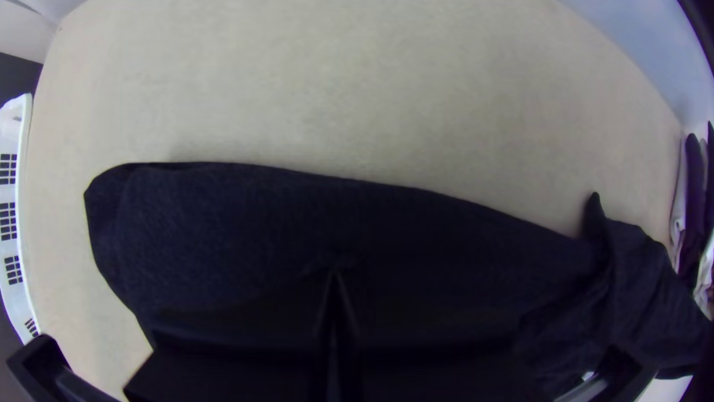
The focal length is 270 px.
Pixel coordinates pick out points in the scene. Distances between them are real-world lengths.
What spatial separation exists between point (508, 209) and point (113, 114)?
0.288 metres

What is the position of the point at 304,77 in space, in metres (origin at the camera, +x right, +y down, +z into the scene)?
(-0.028, -0.069, 0.136)

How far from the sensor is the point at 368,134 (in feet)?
0.453

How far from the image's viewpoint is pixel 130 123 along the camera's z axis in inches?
5.32

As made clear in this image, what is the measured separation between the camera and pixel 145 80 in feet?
0.438

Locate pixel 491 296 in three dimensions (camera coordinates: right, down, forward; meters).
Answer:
(0.080, 0.055, 0.136)

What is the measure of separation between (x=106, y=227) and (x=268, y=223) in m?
0.105

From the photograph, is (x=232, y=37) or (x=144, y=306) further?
(x=232, y=37)

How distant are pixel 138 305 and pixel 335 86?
0.173 meters

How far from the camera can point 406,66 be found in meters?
0.136

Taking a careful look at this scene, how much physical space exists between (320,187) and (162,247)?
8.8cm

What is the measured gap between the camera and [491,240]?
0.451 ft

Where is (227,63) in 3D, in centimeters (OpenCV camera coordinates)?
(-7.8, -8.6, 13.5)

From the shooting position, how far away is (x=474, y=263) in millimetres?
136

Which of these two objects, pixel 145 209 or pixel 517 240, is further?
pixel 517 240

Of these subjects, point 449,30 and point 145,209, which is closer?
point 145,209

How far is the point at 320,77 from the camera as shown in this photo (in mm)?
136

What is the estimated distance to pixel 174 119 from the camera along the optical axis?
13.6 centimetres

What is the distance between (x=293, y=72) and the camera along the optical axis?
0.136 m

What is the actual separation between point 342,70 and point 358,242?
0.305 ft

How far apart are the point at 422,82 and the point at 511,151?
66 mm
